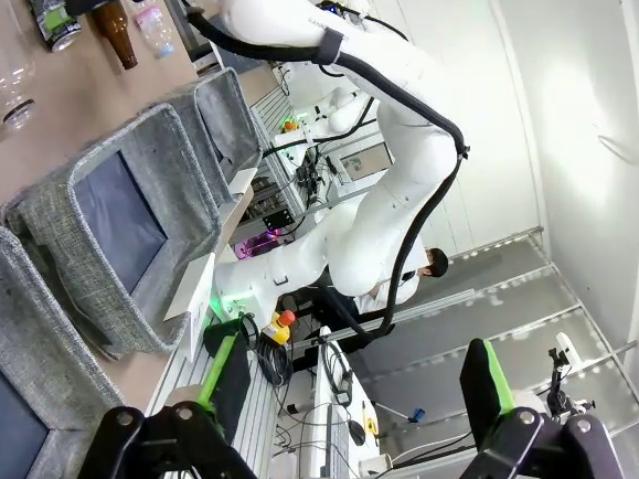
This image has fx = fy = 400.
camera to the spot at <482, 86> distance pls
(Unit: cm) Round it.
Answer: 332 cm
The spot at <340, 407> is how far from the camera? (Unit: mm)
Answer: 1165 mm
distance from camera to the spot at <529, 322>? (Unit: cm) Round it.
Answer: 343 cm
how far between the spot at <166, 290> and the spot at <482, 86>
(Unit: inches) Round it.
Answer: 142 in
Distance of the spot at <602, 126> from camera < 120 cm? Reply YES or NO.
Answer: NO
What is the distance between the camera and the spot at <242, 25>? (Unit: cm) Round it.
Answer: 38 cm
